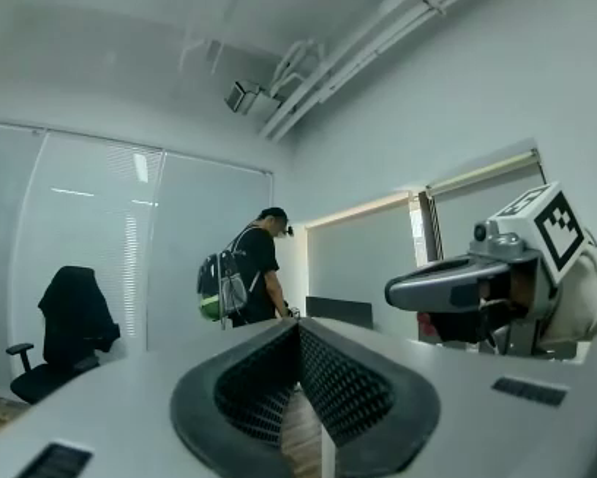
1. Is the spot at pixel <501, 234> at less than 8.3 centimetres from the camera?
No.
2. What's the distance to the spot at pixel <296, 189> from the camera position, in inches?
Approx. 100.9 inches.
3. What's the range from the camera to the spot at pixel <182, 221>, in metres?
Approx. 1.877 metres.
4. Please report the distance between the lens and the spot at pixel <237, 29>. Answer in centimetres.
Approx. 180.4 centimetres.
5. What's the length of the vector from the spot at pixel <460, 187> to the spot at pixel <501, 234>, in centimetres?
Approx. 138.1 centimetres.
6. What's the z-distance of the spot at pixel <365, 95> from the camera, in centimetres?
Approx. 173.6 centimetres.
